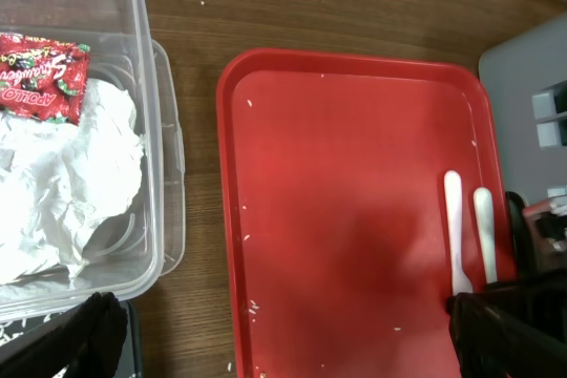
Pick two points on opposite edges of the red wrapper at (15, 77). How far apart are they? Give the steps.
Physical span: about 5.3 cm
Opposite edges: (10, 112), (23, 35)
Span in pixels = sqrt((23 - 10)^2 + (112 - 35)^2) = 78 px
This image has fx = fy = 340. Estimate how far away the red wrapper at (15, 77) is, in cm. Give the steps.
Distance from the camera = focal length * physical span / span in pixels = 340 * 5.3 / 78 = 23.1 cm
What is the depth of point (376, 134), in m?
0.336
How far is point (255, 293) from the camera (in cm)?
27.9
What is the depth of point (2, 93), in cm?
22.1
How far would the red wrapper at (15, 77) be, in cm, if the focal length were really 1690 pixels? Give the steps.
Distance from the camera = focal length * physical span / span in pixels = 1690 * 5.3 / 78 = 114.8 cm
